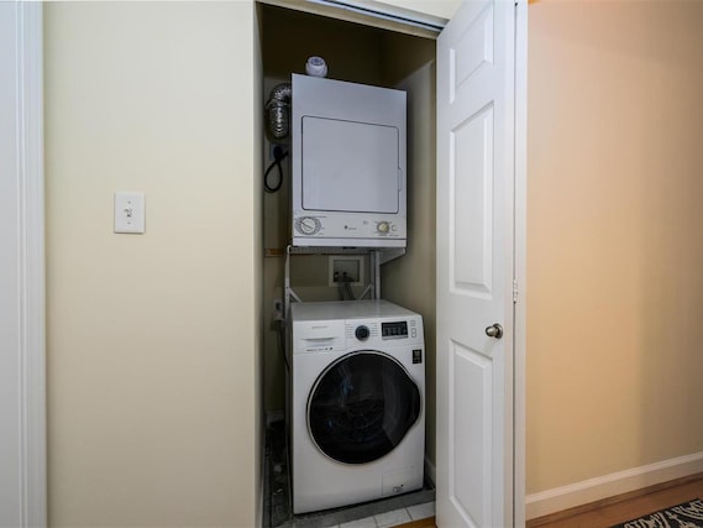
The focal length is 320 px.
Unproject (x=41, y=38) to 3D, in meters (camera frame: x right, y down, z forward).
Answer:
(-0.84, -0.61, 0.91)

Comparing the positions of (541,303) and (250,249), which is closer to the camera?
(250,249)

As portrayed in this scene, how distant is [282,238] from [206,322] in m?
1.21

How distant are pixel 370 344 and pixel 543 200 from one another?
3.16ft

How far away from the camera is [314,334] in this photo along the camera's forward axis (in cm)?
141

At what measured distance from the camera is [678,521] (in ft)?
4.35

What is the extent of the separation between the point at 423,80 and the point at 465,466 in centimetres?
176

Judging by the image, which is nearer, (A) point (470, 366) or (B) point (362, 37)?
(A) point (470, 366)

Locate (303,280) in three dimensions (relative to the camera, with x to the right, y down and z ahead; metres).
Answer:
(-0.32, 0.11, 2.21)

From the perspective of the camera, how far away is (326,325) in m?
1.42

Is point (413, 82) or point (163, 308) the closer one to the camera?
point (163, 308)

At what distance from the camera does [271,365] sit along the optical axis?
2.22m

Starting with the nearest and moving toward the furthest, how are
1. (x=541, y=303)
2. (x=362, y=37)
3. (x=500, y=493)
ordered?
(x=500, y=493) → (x=541, y=303) → (x=362, y=37)

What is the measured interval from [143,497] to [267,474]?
0.80 m

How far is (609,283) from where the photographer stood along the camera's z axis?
4.68 feet

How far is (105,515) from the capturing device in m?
0.99

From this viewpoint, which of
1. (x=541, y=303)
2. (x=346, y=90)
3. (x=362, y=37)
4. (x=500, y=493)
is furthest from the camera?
(x=362, y=37)

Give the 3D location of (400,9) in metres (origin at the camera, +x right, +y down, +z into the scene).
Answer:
(0.18, -0.93, 1.17)

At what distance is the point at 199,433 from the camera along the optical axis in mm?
1048

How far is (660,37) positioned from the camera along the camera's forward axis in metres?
1.47

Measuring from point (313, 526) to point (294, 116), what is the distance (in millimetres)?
1846

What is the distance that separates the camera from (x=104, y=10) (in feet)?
3.13

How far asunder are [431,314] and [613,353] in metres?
0.83
